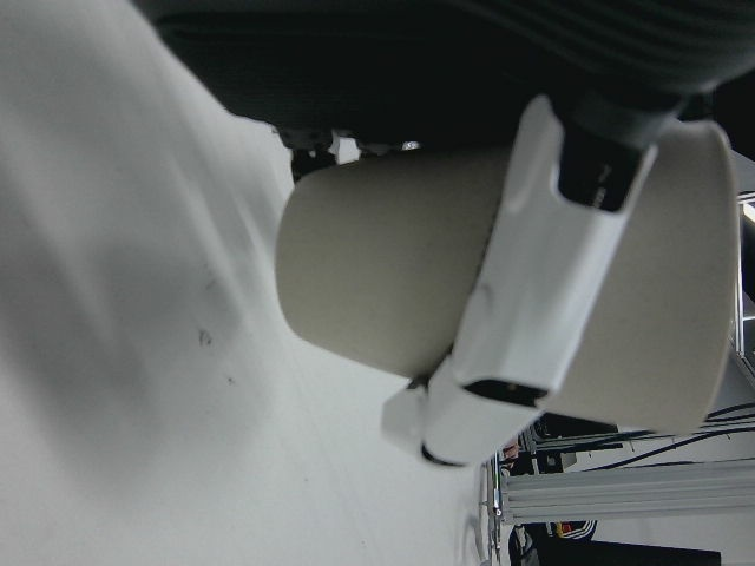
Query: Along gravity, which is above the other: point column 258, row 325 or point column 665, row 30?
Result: point column 665, row 30
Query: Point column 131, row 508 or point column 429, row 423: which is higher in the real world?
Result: point column 429, row 423
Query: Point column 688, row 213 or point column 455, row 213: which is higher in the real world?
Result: point column 688, row 213
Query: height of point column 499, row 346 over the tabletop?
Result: about 0.122 m
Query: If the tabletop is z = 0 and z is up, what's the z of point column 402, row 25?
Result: about 0.118 m
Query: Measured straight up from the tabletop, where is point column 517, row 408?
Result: about 0.123 m
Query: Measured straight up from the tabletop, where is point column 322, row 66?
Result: about 0.103 m
